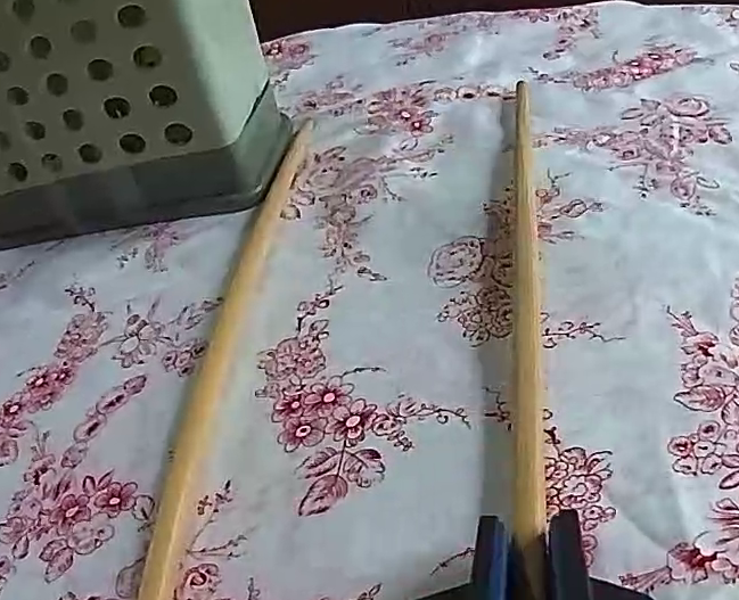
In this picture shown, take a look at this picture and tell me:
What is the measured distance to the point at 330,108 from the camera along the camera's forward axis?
0.27 meters

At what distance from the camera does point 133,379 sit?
188 mm

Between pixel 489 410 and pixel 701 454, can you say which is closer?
pixel 701 454

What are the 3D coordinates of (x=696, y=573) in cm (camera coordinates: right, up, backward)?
(5.9, -5.1, -11.3)

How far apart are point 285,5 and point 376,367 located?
134.9cm

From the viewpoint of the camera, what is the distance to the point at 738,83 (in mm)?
237

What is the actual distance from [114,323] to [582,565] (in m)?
0.16

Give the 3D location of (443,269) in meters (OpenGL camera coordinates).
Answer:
(0.020, 0.008, -0.191)

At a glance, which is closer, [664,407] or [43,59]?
[664,407]

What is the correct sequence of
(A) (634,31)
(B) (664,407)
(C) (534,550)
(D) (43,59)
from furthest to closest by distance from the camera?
(A) (634,31), (D) (43,59), (B) (664,407), (C) (534,550)

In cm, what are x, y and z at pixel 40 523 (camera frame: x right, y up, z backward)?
(-8.7, -5.3, -15.9)

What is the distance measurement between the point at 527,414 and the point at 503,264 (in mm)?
54

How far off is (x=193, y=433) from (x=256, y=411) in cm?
1.7

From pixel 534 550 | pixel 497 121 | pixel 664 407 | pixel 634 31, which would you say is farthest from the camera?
pixel 634 31

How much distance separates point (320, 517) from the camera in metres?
0.14

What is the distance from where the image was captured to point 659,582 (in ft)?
0.37

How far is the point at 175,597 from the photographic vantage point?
13.7 centimetres

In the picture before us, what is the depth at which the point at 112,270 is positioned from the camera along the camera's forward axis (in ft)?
0.75

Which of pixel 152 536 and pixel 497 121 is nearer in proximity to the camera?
pixel 152 536

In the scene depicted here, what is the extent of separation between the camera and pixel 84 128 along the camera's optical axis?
0.22m

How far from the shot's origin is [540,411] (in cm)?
14.6

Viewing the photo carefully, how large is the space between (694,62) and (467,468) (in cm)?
20.6

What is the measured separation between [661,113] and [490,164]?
0.07 meters
